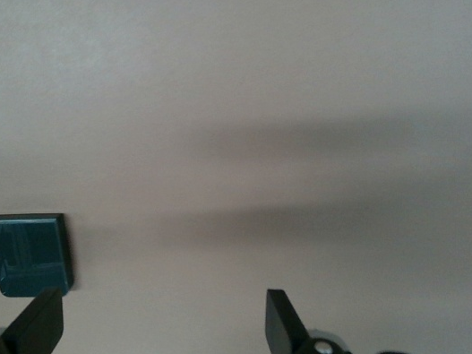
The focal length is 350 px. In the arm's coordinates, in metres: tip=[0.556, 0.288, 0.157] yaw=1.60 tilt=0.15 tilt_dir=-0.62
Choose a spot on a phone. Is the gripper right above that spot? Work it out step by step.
Phone: pixel (26, 256)
Spot straight below the gripper: (192, 196)
Error right in the picture: about -0.158 m
Error up in the picture: about -0.057 m
Picture right, in the arm's axes = (cos(yaw), sin(yaw)) = (cos(1.60), sin(1.60)) = (-0.029, 1.000)
Picture up, in the arm's axes = (-sin(yaw), cos(yaw)) = (-1.000, -0.029)
Move = error right * picture right + error up * picture up = -0.158 * (-0.029, 1.000) + (-0.057) * (-1.000, -0.029) = (0.062, -0.156) m
Goal = tip + move = (0.556, 0.288) + (0.062, -0.156) = (0.618, 0.132) m
Length of the move = sqrt(0.062^2 + (-0.156)^2) = 0.168 m
Lined up (within 0.02 m)? 0.168 >= 0.02, so no
